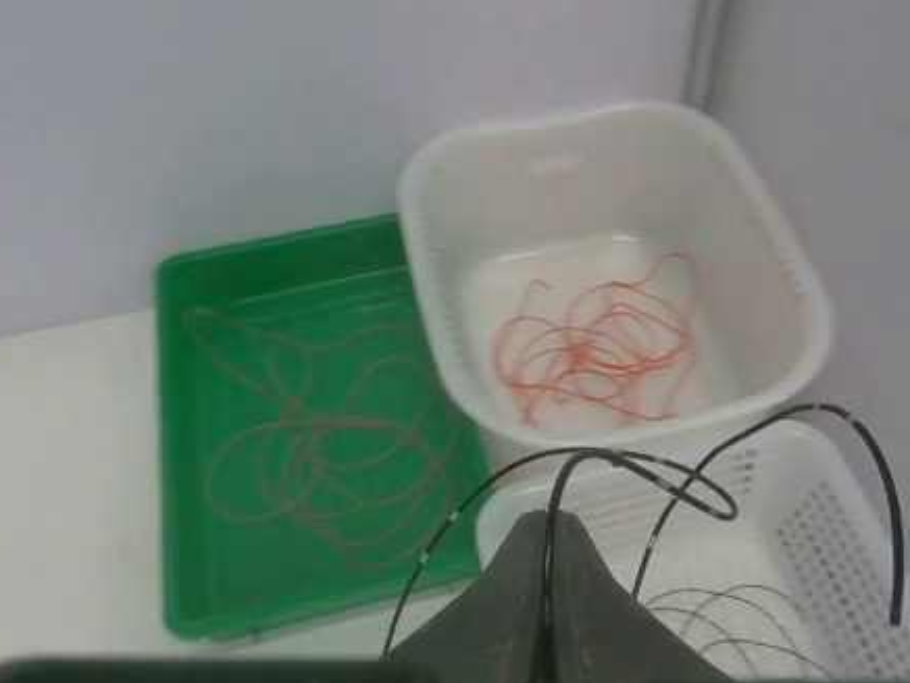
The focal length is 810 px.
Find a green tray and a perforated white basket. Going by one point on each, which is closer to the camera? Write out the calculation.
Green tray: pixel (317, 444), depth ≈ 71.5 cm
Perforated white basket: pixel (575, 200), depth ≈ 80.2 cm
Depths: 71.5 < 80.2
Answer: green tray
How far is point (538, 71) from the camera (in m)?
0.70
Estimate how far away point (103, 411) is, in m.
0.74
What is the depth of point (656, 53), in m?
0.72
